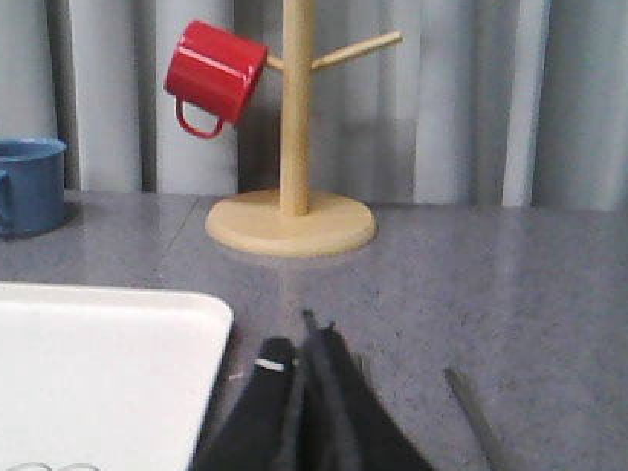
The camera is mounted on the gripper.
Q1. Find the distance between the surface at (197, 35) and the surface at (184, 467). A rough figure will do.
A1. 37 centimeters

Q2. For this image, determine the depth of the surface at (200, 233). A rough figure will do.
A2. 64 centimeters

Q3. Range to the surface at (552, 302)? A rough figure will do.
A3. 53 centimeters

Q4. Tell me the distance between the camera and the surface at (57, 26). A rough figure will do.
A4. 71 centimeters

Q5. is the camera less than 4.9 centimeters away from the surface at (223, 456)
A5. no

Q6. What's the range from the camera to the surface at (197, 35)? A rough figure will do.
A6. 60 centimeters

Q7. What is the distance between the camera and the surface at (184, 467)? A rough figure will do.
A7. 34 centimeters

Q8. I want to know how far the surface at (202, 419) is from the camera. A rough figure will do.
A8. 37 centimeters

